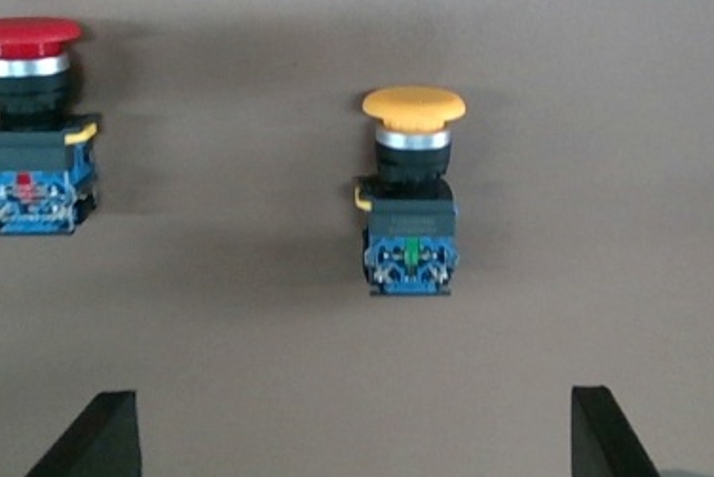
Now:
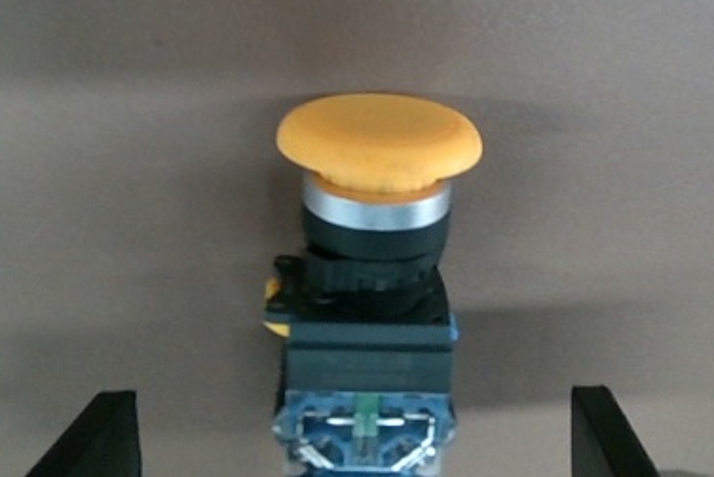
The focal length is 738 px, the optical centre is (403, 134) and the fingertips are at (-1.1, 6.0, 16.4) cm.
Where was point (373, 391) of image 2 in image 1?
[415, 236]
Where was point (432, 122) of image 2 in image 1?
[440, 95]
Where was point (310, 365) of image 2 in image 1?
[382, 223]
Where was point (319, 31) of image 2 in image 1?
[379, 54]
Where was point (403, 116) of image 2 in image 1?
[425, 93]
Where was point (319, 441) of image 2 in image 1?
[387, 267]
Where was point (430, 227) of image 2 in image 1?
[441, 148]
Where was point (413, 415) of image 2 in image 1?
[436, 250]
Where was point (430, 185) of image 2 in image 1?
[441, 125]
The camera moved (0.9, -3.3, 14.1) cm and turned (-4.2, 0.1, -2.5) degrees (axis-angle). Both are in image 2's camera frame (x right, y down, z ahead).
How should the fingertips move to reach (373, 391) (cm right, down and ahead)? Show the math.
Match in image 1: (415, 236)
Lens distortion: small
With the camera's turn undone = (415, 236) rotated by (4.2, -0.1, 2.5) degrees = (410, 182)
Disparity in y = 182 - 391 = -209 px
Pixels from centre = 182 - 134 = 48 px
Depth = (focal length * move down - pixels from centre * move ahead) / disparity = (738 * (-3.3) - 48 * 14.1) / (-209) = (-2435.4 - 676.8) / (-209) = -3112.2 / (-209) = 14.9 cm
Right of the camera = (x - centre x) * depth / focal length = (373 - 403) * 14.9 / 738 = -0.6 cm
Down from the camera = (y - centre y) * depth / focal length = (391 - 134) * 14.9 / 738 = 5.2 cm
Offset = (right, down, depth) - fingertips = (-0.6, 5.2, 14.9) - (-1.1, 6.0, 16.4) = (0.5, -0.8, -1.5) cm
Between the fingers? yes
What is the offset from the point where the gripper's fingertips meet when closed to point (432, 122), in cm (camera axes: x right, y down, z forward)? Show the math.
Match in image 1: (440, 95)
Lens distortion: small
With the camera's turn undone = (440, 95) rotated by (4.2, -0.1, 2.5) degrees = (442, 42)
Disparity in y = 42 - 122 = -80 px
Pixels from centre = 42 - 134 = -92 px
Depth = (focal length * move down - pixels from centre * move ahead) / disparity = (738 * (-3.3) - (-92) * 14.1) / (-80) = (-2435.4 - (-1297.2)) / (-80) = -1138.2 / (-80) = 14.2 cm
Right of the camera = (x - centre x) * depth / focal length = (432 - 403) * 14.2 / 738 = 0.6 cm
Down from the camera = (y - centre y) * depth / focal length = (122 - 134) * 14.2 / 738 = -0.2 cm
Offset = (right, down, depth) - fingertips = (0.6, -0.2, 14.2) - (-1.1, 6.0, 16.4) = (1.7, -6.2, -2.2) cm
Between the fingers? no
